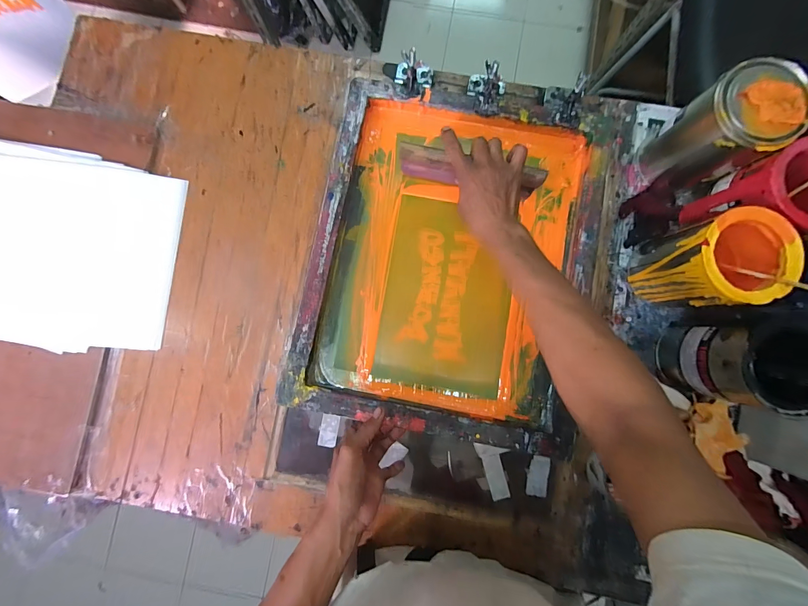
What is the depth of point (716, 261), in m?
0.41
